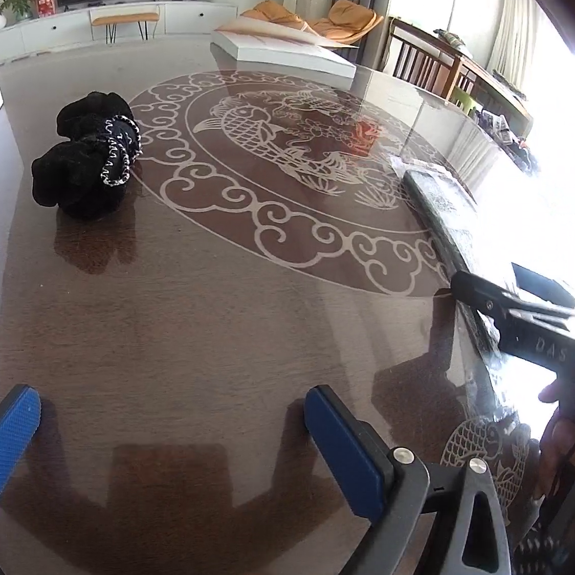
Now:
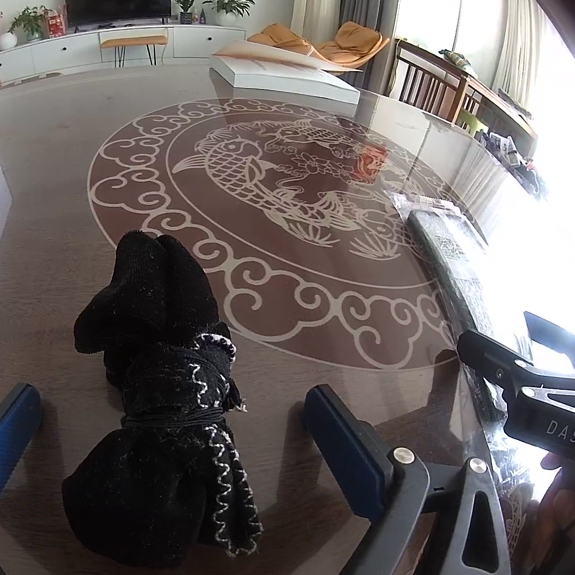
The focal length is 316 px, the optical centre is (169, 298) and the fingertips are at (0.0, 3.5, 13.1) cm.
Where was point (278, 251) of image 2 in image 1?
[294, 197]
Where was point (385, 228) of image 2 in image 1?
[383, 184]
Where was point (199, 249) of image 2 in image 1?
[227, 194]
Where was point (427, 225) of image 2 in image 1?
[421, 183]
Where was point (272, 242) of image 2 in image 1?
[289, 190]
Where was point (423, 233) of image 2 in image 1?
[418, 189]
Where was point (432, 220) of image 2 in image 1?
[425, 180]
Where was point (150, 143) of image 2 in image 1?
[168, 108]
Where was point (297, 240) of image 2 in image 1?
[309, 189]
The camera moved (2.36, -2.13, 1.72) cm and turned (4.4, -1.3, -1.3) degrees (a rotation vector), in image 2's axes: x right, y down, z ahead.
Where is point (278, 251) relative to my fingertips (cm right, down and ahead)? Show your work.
Same point in image 1: (294, 197)
Lens distortion: too large to triangulate
Depth by eye: about 16.3 cm
Right of the camera: about 5.9 cm
Down from the camera: about -2.6 cm
From the fingertips = (right, down, depth) - fingertips = (5.9, -2.6, 16.3) - (0.0, 3.5, 13.1) = (5.9, -6.1, 3.2) cm
If I closed now, would that point be between the fingertips? no
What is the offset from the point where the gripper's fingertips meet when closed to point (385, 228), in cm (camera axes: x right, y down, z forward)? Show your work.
Same point in image 1: (383, 184)
Lens distortion: too large to triangulate
Depth by eye: about 17.8 cm
Right of the camera: about 15.0 cm
Down from the camera: about -4.8 cm
From the fingertips = (right, down, depth) - fingertips = (15.0, -4.8, 17.8) - (0.0, 3.5, 13.1) = (15.0, -8.3, 4.7) cm
If I closed now, would that point be between the fingertips? no
